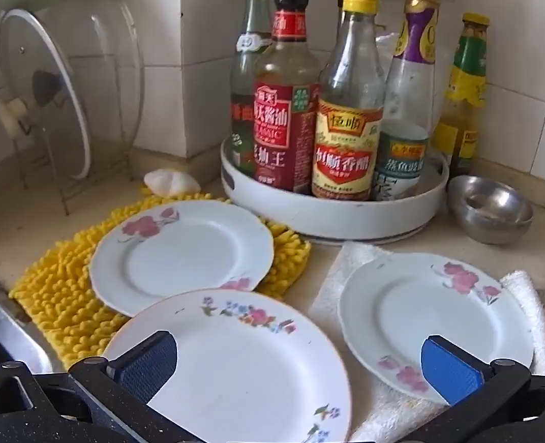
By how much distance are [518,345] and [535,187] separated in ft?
1.21

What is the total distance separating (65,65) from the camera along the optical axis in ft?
1.14

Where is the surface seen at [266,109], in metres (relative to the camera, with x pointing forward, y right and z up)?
(0.356, -0.007, 0.108)

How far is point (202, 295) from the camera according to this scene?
11.45 inches

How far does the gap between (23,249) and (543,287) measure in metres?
0.62

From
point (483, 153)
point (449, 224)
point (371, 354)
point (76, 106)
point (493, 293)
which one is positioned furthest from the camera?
point (483, 153)

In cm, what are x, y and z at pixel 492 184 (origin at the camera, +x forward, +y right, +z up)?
(44.7, 29.3, 5.4)

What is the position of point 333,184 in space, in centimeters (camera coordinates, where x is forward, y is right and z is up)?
(37.5, 6.0, 3.7)

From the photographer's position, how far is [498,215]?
1.380ft

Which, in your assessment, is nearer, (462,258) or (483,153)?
(462,258)

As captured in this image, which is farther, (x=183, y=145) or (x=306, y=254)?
(x=183, y=145)

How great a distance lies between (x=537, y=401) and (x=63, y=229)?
500 millimetres

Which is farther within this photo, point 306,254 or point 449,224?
point 449,224

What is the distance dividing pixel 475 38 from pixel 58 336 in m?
0.58

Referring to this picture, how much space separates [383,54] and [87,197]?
426 mm

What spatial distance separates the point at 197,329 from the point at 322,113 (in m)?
0.22

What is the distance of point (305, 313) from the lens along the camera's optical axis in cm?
32.1

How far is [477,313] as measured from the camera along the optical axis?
1.000 ft

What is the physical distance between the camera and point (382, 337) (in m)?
0.28

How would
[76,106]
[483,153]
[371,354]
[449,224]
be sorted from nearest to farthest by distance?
1. [371,354]
2. [76,106]
3. [449,224]
4. [483,153]

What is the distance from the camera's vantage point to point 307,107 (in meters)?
0.35

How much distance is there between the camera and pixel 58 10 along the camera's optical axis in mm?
407

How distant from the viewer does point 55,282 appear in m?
0.32
